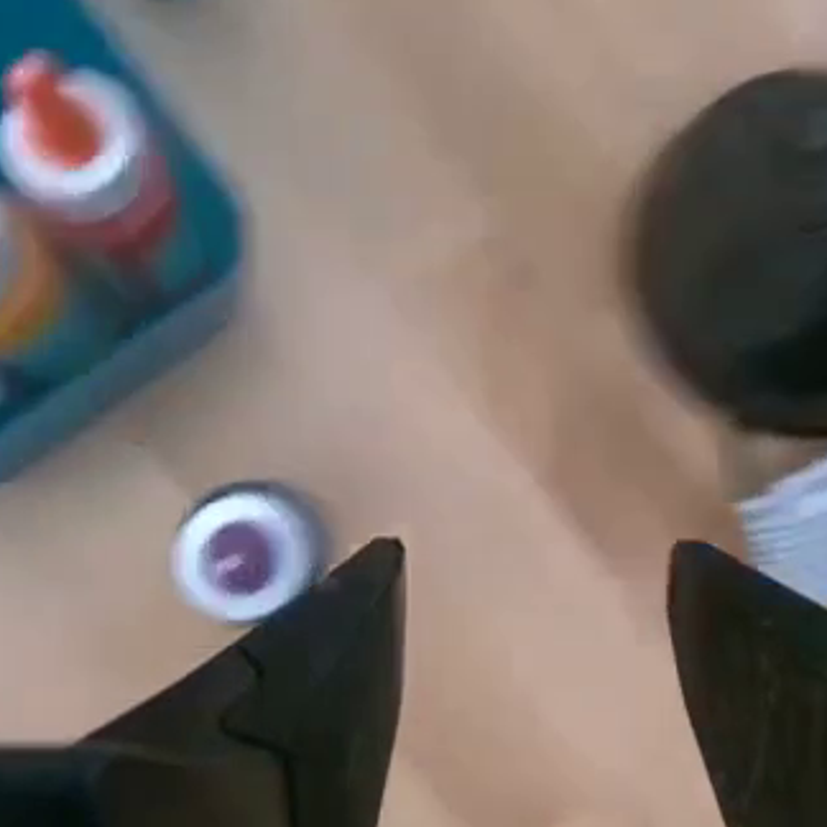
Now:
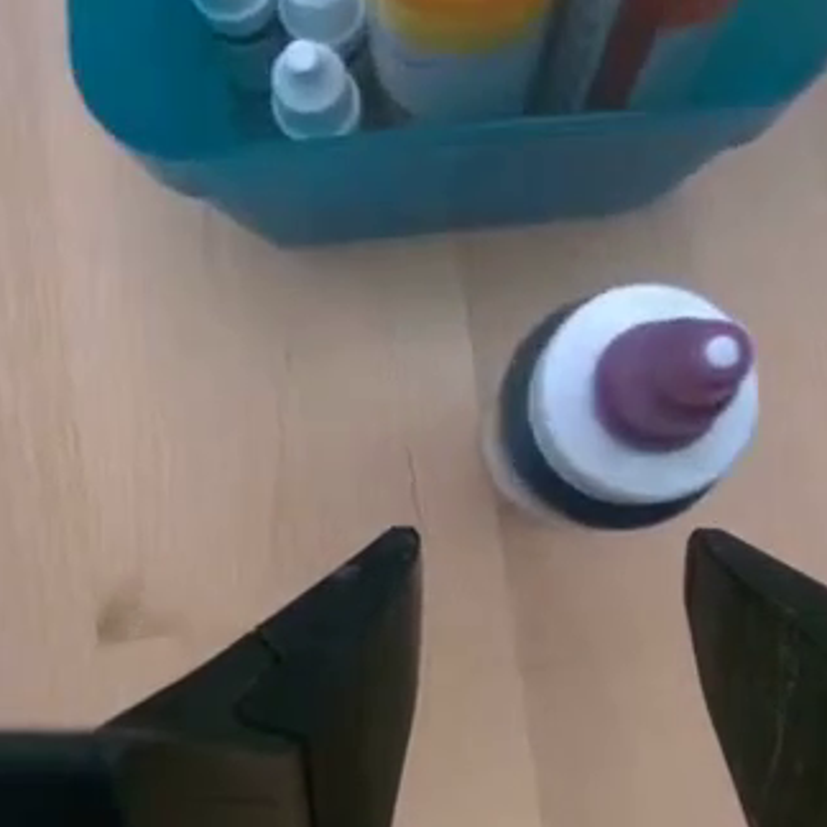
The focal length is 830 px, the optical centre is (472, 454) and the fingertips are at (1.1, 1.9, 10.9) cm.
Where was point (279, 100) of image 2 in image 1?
out of view
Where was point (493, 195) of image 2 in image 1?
[118, 388]
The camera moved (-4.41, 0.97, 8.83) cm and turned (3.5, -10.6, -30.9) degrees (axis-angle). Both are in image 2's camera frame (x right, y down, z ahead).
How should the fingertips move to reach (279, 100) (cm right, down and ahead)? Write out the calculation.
In image 1: out of view, so can't triangulate
Depth by eye ≈ 16.1 cm
Right of the camera = (x - centre x) × depth / focal length = (279 - 472) × 16.1 / 830 = -3.7 cm
Down from the camera = (y - centre y) × depth / focal length = (100 - 454) × 16.1 / 830 = -6.9 cm
Offset = (right, down, depth) - fingertips = (-3.7, -6.9, 16.1) - (1.1, 1.9, 10.9) = (-4.8, -8.8, 5.2) cm
Would closing now pinch that exact spot? no
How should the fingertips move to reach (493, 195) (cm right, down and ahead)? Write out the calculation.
In image 1: (118, 388)
Lens distortion: small
With the camera's turn undone = (118, 388) rotated by (-3.5, 10.6, 30.9) degrees = (348, 316)
Shift in x = 348 - 493 = -145 px
Pixels from centre = 348 - 472 = -124 px
Depth = (focal length × move right - pixels from centre × move ahead) / shift = (830 × (-4.41) - (-124) × 8.83) / (-145) = (-3660.3 - (-1094.92)) / (-145) = -2565.38 / (-145) = 17.7 cm
Right of the camera = (x - centre x) × depth / focal length = (493 - 472) × 17.7 / 830 = 0.4 cm
Down from the camera = (y - centre y) × depth / focal length = (195 - 454) × 17.7 / 830 = -5.5 cm
Offset = (right, down, depth) - fingertips = (0.4, -5.5, 17.7) - (1.1, 1.9, 10.9) = (-0.7, -7.4, 6.8) cm
Would closing now pinch that exact spot? no
